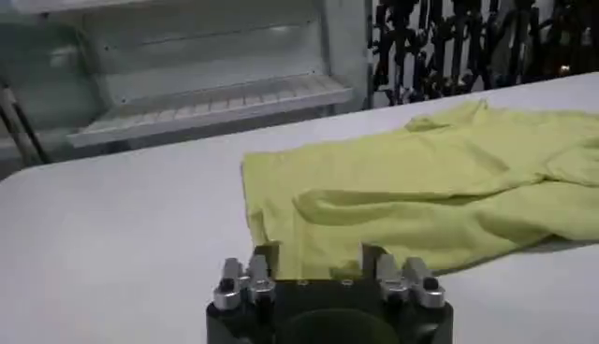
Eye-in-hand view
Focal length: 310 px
Next, the distance between pixel (314, 238) and pixel (89, 96). Use m.
1.226
Straight-line distance, pixel (443, 73) to pixel (346, 121), in m?
0.877
Which object has the greater depth, pixel (193, 170) or pixel (443, 73)?
pixel (443, 73)
Q: distance between pixel (193, 170) and pixel (344, 188), in m?
0.224
Depth of pixel (346, 121) from the viewer, in m?
0.560
What's the depth to pixel (89, 96), in m?
1.139
